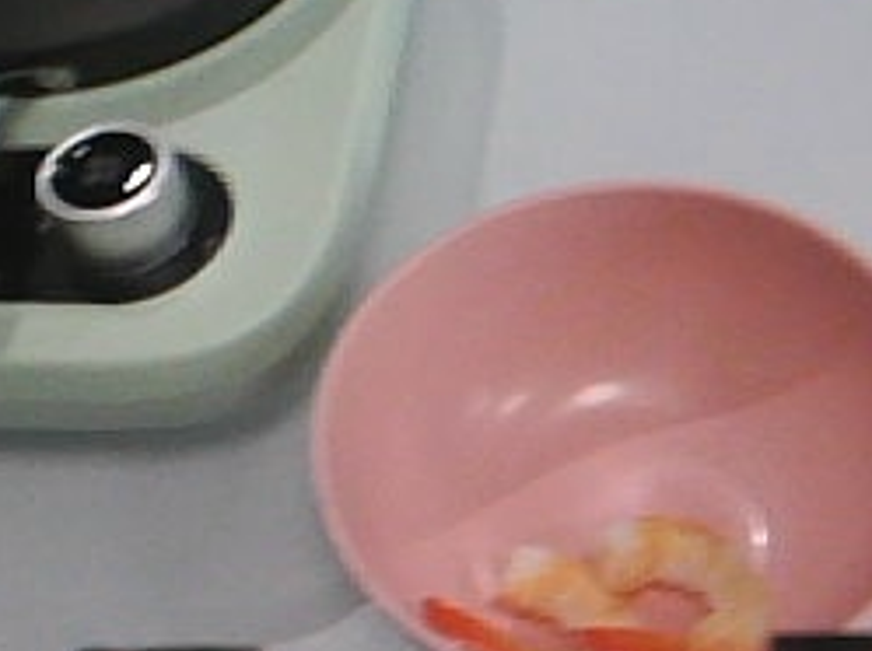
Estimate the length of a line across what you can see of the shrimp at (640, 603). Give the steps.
True size ~ 7.5 cm
Edge pixels: (425, 603), (772, 603)
Size in the image = 772 - 425 = 347 px
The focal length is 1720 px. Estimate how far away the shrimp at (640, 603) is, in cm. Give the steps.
Distance = focal length * true size / size in the image = 1720 * 7.5 / 347 = 37.2 cm
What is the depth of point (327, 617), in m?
0.40
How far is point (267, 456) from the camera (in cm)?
43.2
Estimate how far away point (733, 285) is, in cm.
39.6
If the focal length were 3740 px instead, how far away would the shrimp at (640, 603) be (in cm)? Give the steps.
Distance = focal length * true size / size in the image = 3740 * 7.5 / 347 = 80.8 cm
